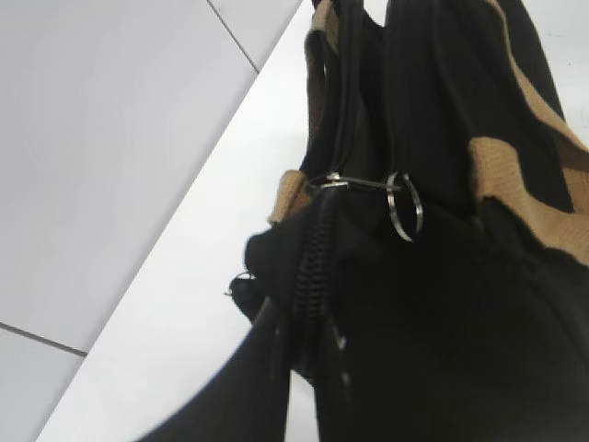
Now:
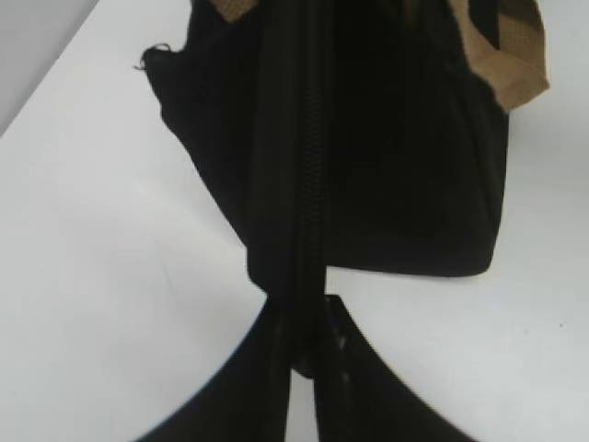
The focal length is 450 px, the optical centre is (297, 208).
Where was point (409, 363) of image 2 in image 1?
out of view
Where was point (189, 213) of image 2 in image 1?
hidden
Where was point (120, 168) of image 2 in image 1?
[175, 319]
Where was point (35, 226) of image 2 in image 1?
[93, 384]
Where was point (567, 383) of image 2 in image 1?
out of view
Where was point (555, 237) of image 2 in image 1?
out of view
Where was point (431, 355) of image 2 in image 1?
out of view
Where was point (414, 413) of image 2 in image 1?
on the gripper
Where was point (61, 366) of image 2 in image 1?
out of view
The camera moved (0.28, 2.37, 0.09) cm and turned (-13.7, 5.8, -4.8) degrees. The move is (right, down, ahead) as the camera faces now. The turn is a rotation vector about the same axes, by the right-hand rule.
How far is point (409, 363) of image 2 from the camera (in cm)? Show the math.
Match in image 1: out of view, so can't triangulate
Estimated depth ≈ 26.4 cm
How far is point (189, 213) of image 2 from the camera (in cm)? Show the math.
Match in image 1: hidden, so can't triangulate
Estimated depth ≈ 34.1 cm
